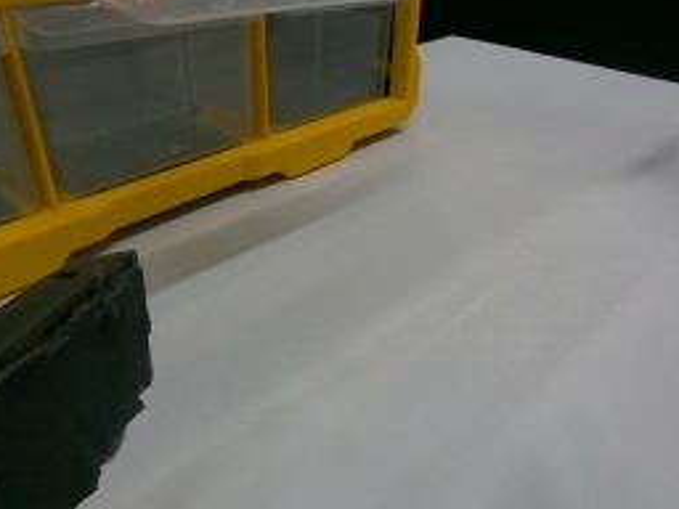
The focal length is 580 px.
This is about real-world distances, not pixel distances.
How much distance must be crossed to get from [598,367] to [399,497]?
100 millimetres

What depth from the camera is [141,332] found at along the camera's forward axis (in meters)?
0.092

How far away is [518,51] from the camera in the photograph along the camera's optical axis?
2.105 ft

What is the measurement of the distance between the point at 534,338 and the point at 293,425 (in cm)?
10.6

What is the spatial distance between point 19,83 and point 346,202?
0.539 feet

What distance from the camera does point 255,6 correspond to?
7.10 inches

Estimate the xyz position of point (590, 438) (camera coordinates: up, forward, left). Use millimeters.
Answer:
(-62, 189, -85)

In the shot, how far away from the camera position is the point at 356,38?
36.2cm

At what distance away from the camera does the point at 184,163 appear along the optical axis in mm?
304

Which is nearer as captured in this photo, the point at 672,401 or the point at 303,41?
the point at 672,401

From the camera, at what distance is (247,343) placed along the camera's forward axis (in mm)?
226

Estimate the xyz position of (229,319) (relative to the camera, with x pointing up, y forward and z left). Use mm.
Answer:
(-26, 238, 44)

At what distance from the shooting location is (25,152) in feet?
0.797

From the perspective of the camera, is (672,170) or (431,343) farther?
(672,170)

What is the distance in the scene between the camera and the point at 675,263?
0.282 metres

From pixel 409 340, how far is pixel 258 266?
0.270ft

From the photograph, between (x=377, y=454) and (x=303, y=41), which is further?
(x=303, y=41)

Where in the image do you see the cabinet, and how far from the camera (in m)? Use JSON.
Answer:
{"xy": [83, 136], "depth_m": 0.260}
